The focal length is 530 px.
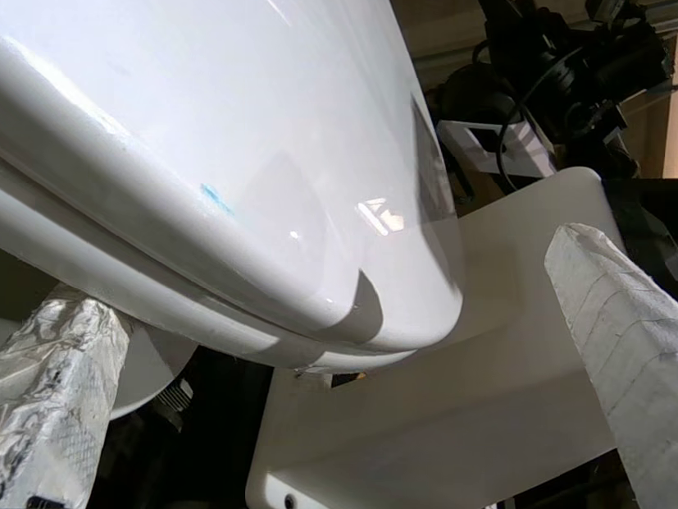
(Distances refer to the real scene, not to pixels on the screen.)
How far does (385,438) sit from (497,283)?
106mm

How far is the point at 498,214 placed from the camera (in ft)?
1.079

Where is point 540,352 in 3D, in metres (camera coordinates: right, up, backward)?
(0.096, -0.047, -0.261)

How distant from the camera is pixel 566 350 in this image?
10.02 inches

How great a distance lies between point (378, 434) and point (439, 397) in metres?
0.042

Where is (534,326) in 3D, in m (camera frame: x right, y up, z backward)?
(0.096, -0.036, -0.272)

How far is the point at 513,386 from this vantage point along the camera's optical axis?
26.0 centimetres

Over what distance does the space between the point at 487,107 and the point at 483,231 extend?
0.287 m

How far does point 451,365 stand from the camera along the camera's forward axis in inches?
11.39

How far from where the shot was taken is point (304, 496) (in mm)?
340

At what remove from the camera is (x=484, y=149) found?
594 mm

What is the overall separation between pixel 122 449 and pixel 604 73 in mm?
608

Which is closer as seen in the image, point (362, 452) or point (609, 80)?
point (362, 452)

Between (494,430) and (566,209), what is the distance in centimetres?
12.4

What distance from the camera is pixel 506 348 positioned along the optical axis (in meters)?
0.274

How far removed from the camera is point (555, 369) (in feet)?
0.829

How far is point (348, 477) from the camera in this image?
1.058ft

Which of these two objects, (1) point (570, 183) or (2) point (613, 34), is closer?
(1) point (570, 183)

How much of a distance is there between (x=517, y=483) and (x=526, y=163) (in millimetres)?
369

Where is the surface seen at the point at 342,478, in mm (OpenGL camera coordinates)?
(1, -138, -323)

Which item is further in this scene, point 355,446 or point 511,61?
point 511,61
